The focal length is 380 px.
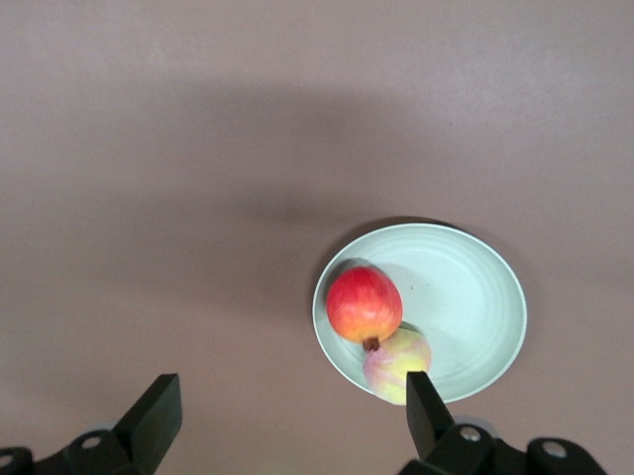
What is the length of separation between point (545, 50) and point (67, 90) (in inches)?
19.21

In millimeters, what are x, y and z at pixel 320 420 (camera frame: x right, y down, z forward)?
(1, 245, 516)

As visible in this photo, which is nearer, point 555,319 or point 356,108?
point 356,108

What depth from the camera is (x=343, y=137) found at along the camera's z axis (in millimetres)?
384

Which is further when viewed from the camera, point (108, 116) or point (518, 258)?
point (108, 116)

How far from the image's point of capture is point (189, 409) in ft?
1.835

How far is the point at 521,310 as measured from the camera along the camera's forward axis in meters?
0.387

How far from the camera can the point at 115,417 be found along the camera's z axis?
1.967 ft

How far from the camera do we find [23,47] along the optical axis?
422mm

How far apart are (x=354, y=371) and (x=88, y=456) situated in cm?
38.9

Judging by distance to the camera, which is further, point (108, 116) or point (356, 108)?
point (108, 116)

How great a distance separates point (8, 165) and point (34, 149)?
0.162ft

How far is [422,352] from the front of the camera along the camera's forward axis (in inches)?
15.32

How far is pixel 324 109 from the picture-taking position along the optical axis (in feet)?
1.242

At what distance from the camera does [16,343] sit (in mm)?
589

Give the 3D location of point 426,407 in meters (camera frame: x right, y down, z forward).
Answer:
(0.034, 0.053, 0.120)

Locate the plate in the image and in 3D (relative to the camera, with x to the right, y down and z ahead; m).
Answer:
(467,297), at (0.157, 0.062, 0.408)

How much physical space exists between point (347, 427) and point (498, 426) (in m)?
0.188
